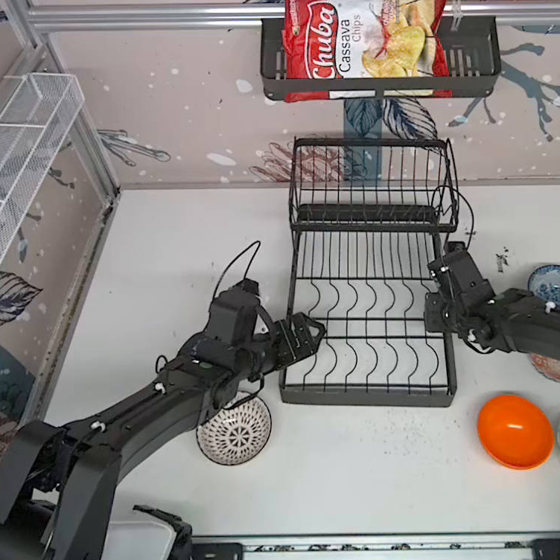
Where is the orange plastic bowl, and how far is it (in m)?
(514, 431), 0.863 m
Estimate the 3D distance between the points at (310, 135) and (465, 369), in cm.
59.1
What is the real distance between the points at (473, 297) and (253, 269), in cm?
32.6
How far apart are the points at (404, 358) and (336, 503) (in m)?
0.261
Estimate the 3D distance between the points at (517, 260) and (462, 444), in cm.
40.9
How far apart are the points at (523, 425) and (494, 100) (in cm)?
65.3
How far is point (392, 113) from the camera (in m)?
1.170
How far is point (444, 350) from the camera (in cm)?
94.2
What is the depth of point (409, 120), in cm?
118.6
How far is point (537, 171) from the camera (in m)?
1.286
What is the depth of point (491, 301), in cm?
71.9
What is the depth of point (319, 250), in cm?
109.9
